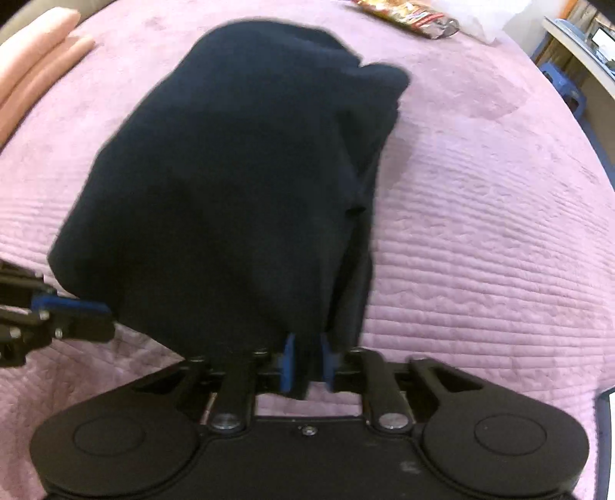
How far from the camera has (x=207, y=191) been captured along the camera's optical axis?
13.6 centimetres

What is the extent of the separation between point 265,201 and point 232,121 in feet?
0.216

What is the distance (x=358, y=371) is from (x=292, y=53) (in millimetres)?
244

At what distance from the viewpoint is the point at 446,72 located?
357mm

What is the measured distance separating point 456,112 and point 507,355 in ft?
1.008

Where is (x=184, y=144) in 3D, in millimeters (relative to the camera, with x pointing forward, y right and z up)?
(151, -76, 75)

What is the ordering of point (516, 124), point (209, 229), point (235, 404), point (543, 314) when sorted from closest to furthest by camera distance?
point (235, 404) < point (209, 229) < point (543, 314) < point (516, 124)

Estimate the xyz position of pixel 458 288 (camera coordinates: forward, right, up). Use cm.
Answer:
(20.9, 11.9, -1.6)

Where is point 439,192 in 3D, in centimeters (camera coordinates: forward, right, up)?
(24.8, 12.4, 7.2)

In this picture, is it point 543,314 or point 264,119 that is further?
point 543,314

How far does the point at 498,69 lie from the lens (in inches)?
16.68

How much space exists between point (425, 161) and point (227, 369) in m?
0.269

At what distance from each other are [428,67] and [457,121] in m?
0.148

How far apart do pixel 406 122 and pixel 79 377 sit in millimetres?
406

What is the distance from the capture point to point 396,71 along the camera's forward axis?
8.05 inches

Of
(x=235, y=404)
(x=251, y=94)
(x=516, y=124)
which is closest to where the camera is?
(x=235, y=404)

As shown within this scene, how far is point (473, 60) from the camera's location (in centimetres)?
41.1

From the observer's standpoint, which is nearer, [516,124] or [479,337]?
[479,337]

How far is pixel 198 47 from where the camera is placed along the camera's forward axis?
0.195 meters

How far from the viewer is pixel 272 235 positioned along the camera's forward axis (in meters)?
0.143

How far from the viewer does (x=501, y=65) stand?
0.443 meters

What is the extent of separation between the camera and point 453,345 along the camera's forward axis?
190 millimetres

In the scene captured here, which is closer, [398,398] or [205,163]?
[398,398]
